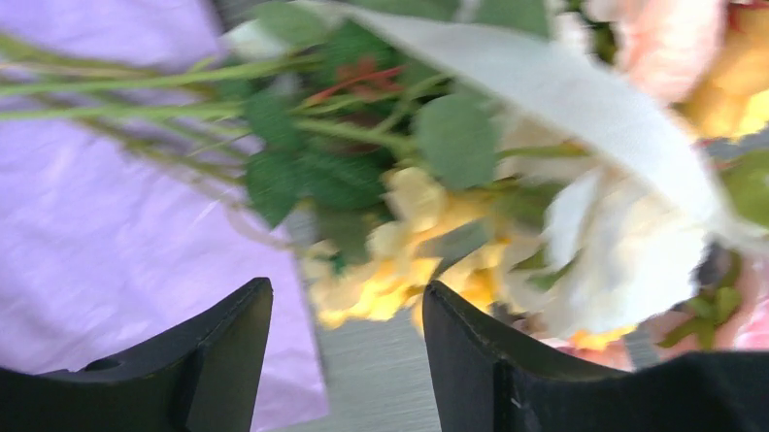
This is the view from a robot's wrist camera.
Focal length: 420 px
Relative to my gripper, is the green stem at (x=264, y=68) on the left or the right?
left

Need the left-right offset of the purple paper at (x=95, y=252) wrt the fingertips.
left 16.8 cm

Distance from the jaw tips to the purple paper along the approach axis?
approx. 8.9 cm

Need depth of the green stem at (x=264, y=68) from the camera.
approx. 21.0 cm

